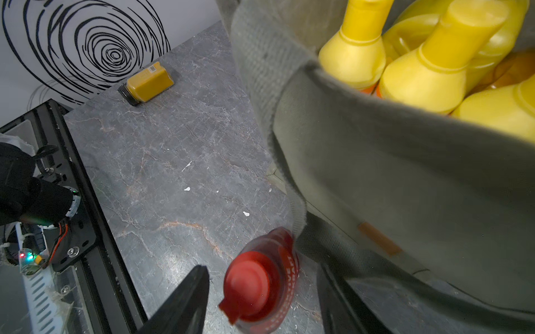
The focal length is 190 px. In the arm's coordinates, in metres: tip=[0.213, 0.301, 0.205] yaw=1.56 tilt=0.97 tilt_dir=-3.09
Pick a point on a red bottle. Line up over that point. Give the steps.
Red bottle: pixel (260, 282)
Spot straight below the gripper: (263, 272)
Error right in the image ≈ 0.000 m
Error up in the image ≈ -0.004 m
Image right, in the arm's axes = (cos(yaw), sin(yaw)) = (cos(1.56), sin(1.56)) = (0.011, 1.000)
Image up, in the arm's axes = (-sin(yaw), cos(yaw)) = (-1.000, 0.011)
Move = error right × image right + error up × image up = 0.000 × (0.011, 1.000) + (-0.004) × (-1.000, 0.011) = (0.004, 0.000) m
Target = tip + move = (0.213, 0.301) + (0.004, 0.000) = (0.217, 0.301) m
Length of the move = √(0.004² + 0.000²) = 0.004 m
Already lined up (within 0.02 m)? 0.004 < 0.02, so yes
